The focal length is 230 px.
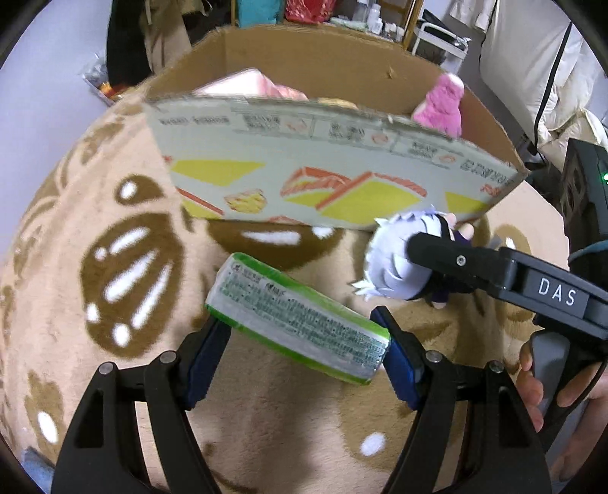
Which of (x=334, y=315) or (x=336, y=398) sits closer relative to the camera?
(x=334, y=315)

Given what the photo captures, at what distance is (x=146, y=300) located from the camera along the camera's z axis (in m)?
0.15

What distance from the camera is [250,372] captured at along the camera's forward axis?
13.8 centimetres

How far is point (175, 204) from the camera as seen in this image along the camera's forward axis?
17.4 cm

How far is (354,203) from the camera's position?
0.495 ft

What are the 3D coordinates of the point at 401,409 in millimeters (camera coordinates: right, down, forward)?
(78, 125, 137)

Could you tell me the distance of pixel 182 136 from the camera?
0.10 meters

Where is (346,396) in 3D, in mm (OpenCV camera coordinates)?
(32, 104, 138)

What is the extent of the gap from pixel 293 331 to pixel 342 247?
0.11m

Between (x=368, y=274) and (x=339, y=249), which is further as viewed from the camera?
(x=339, y=249)

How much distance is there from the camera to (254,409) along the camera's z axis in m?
0.13

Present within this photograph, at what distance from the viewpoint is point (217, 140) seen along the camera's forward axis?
0.328 feet

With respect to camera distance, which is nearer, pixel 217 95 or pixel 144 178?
pixel 217 95

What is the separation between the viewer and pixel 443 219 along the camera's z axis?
0.14 m

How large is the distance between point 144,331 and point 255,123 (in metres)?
0.16

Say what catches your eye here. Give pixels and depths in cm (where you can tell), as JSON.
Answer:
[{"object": "tan rug", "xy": [76, 243]}, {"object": "green tissue pack", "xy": [298, 317], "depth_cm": 8.5}, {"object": "pink plush toy", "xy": [440, 104], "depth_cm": 14.7}, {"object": "small doll", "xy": [391, 262], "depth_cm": 13.8}, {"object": "open cardboard box", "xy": [334, 186], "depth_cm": 13.5}]

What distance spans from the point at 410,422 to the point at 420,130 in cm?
20.2

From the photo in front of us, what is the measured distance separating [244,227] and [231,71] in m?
0.16
